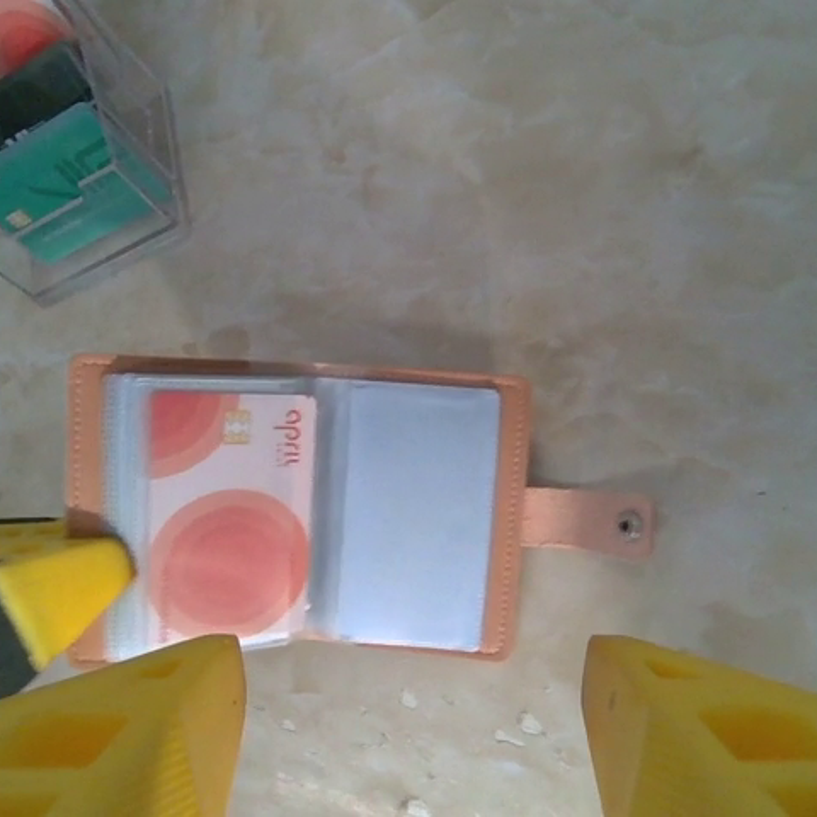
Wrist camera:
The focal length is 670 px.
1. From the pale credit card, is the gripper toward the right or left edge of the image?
Right.
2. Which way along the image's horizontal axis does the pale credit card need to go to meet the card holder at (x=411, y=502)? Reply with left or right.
Right.
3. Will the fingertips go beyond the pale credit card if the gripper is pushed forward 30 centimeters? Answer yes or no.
Yes.
